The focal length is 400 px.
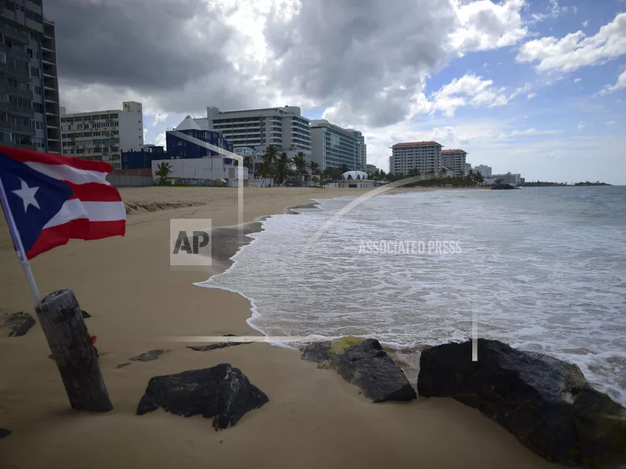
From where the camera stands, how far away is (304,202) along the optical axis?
133ft

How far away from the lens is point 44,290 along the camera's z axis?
6737 mm

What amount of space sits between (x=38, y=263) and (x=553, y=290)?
33.4ft

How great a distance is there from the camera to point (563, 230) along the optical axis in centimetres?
1809

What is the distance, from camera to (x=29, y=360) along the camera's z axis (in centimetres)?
397

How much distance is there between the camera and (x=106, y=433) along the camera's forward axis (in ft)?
9.06

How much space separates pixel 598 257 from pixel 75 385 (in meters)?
12.3

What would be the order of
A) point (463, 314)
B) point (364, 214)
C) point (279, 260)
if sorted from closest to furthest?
point (463, 314) < point (279, 260) < point (364, 214)

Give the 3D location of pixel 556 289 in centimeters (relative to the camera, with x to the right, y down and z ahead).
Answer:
(456, 102, 755)

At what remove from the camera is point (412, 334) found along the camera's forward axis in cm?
524

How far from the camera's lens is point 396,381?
3549mm

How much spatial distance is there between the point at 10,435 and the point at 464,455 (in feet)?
10.1

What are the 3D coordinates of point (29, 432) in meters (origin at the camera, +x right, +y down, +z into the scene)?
(-1.93, 1.35, 2.77)

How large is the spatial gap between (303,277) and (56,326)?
5959 millimetres

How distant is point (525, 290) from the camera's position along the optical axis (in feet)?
24.5

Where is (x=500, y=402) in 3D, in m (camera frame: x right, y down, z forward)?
(1.42, 1.27, 3.06)

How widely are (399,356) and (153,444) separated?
2.78 meters

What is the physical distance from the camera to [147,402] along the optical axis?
309 centimetres

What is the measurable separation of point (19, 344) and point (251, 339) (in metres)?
2.46

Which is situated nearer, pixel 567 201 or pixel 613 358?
pixel 613 358

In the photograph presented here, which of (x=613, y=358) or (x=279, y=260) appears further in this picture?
(x=279, y=260)

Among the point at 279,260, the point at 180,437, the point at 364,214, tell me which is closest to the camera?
the point at 180,437

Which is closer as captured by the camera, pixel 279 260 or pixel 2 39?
pixel 279 260
